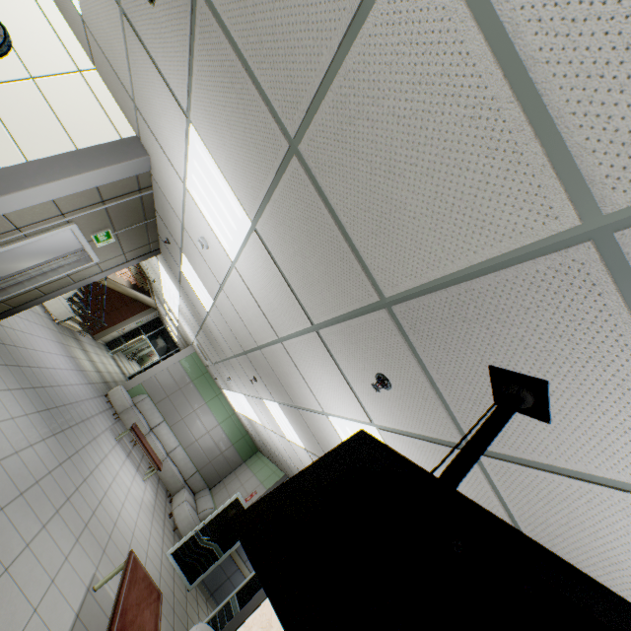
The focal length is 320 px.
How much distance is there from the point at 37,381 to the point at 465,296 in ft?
27.2

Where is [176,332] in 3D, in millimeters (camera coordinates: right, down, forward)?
(-6696, 834, 15250)

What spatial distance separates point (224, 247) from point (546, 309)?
10.1 ft

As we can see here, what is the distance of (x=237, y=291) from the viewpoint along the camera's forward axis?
3.94 m

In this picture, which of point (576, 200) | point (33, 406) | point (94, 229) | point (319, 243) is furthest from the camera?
point (33, 406)

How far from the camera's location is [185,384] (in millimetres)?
12195

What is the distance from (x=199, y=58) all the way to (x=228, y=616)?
8301 mm

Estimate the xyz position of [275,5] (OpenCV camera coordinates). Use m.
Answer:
(-0.17, -1.33, 1.36)

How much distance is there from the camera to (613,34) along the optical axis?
0.70m

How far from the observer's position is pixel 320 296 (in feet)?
7.66

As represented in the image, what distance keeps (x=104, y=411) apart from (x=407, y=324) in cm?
1100

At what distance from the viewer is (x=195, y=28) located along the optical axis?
74.0 inches

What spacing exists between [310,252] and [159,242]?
548 centimetres

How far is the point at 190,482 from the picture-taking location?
37.6 ft

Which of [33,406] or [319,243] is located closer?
[319,243]

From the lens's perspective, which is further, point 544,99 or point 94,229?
point 94,229

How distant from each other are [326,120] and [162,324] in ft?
67.1

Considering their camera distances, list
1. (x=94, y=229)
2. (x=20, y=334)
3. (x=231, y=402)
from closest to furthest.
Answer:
(x=94, y=229)
(x=20, y=334)
(x=231, y=402)

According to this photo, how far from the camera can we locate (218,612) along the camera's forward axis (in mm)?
6129

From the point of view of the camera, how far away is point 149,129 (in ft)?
11.3

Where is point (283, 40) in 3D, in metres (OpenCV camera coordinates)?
(-0.14, -1.24, 1.42)

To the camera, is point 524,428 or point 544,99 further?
point 524,428

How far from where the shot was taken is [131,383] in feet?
37.6
